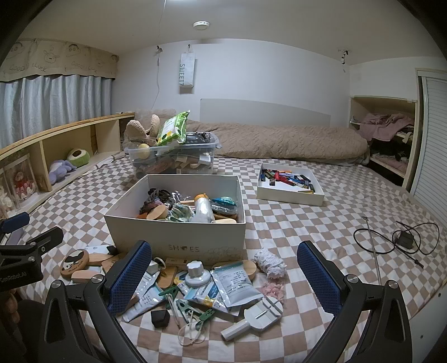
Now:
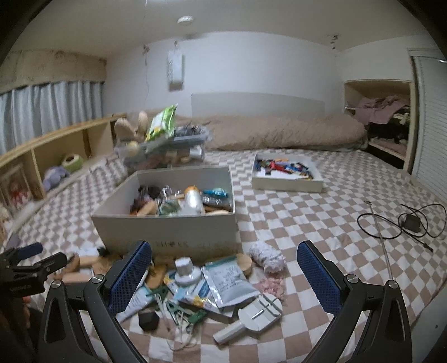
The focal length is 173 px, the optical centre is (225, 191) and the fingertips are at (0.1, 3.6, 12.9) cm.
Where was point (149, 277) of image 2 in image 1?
[160, 278]
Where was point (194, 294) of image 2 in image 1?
[204, 295]
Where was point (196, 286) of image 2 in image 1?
[206, 288]
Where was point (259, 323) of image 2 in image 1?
[262, 322]
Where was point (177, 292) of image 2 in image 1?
[187, 293]
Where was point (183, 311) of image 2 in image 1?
[193, 310]
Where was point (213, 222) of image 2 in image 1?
[223, 230]
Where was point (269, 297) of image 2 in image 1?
[271, 299]
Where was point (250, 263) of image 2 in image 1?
[255, 269]
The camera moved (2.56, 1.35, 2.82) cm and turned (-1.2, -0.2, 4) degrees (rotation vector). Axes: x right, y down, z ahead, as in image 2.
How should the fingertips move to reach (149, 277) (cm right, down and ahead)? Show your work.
In image 1: (160, 278)
Lens distortion: too large to triangulate
Estimated depth ≈ 27.0 cm
Right of the camera ≈ -14.1 cm
Down from the camera ≈ 16.0 cm
From the fingertips = (right, down, depth) - fingertips = (-14.1, 16.0, 27.0) - (0.1, 3.6, 12.9) = (-14.2, 12.4, 14.1) cm
Would the fingertips close on that exact spot? no
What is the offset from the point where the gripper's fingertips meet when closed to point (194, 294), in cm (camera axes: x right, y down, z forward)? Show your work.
In image 1: (204, 295)
Lens distortion: too large to triangulate
Estimated depth ≈ 23.2 cm
Right of the camera ≈ -4.8 cm
Down from the camera ≈ 16.0 cm
From the fingertips = (right, down, depth) - fingertips = (-4.8, 16.0, 23.2) - (0.1, 3.6, 12.9) = (-4.9, 12.4, 10.3) cm
Would the fingertips close on that exact spot? no
